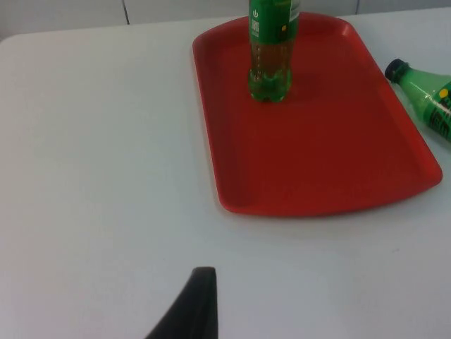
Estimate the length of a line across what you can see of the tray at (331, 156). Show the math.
Actual size ~ 25.8 cm
Opposite edges: (207, 131), (396, 96)
Size in the image = sqrt((396 - 207)**2 + (131 - 96)**2) = 192 px
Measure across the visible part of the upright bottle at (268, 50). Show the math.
Actual size ~ 5.1 cm
Opposite edges: (251, 50), (293, 51)
Size in the image = sqrt((293 - 251)**2 + (51 - 50)**2) = 42 px
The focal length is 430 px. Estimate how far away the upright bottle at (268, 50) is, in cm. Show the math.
Distance = focal length * actual size / size in the image = 430 * 5.1 / 42 = 52.2 cm
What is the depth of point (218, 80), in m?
0.624
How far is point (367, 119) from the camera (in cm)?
56.5
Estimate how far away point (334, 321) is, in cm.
39.8
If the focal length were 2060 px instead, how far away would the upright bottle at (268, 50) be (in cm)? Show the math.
Distance = focal length * actual size / size in the image = 2060 * 5.1 / 42 = 250.1 cm
